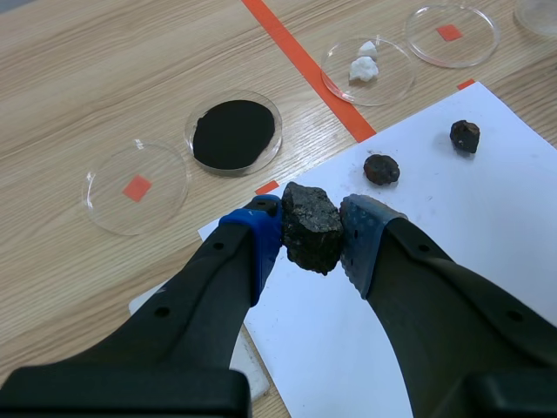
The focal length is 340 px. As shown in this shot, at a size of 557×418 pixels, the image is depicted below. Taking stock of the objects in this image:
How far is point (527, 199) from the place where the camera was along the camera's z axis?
274mm

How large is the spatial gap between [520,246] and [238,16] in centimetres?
36.3

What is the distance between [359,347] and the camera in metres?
0.235

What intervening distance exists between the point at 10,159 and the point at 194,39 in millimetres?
221

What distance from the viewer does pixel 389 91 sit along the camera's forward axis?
0.328m

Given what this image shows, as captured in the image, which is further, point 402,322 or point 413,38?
point 413,38

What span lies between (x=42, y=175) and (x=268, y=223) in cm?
28.7

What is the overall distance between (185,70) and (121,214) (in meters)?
0.169

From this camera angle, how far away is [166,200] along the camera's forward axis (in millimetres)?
293

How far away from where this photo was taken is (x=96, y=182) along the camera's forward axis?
305mm

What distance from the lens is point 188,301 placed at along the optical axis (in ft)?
0.261

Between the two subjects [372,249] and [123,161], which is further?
[123,161]

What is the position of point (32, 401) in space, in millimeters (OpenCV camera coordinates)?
(-33, 25, 45)

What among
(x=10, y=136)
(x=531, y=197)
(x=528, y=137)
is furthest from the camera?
(x=10, y=136)

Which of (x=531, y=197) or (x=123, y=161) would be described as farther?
(x=123, y=161)

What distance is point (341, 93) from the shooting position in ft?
1.081

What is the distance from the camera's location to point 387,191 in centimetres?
28.4

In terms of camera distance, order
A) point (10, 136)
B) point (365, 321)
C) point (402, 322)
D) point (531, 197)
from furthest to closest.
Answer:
point (10, 136)
point (531, 197)
point (365, 321)
point (402, 322)

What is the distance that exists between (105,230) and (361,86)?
268 mm

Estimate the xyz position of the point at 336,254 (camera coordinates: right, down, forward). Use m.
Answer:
(0.023, 0.016, 0.143)

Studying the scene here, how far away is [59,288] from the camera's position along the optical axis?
0.871 ft

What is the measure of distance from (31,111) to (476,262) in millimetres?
434

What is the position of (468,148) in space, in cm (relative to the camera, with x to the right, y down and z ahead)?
(15.8, -5.6, 28.7)
